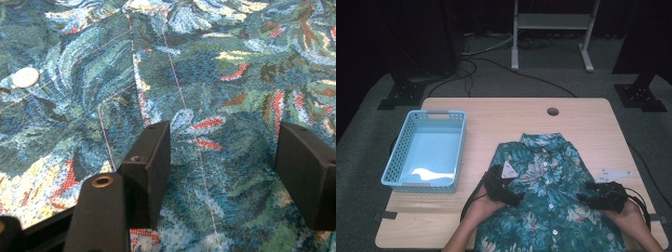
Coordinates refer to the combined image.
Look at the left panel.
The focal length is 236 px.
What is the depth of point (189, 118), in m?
0.101
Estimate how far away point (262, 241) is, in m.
0.082
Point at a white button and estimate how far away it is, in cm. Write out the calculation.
Pixel: (25, 77)
Endpoints: (11, 77), (38, 77)
Apparent span = 38 − 11 = 27 px
Physical span ≈ 1.4 cm
Distance = focal length × physical span / apparent span = 236 × 1.4 / 27 = 12.2 cm
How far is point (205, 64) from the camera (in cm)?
11.6
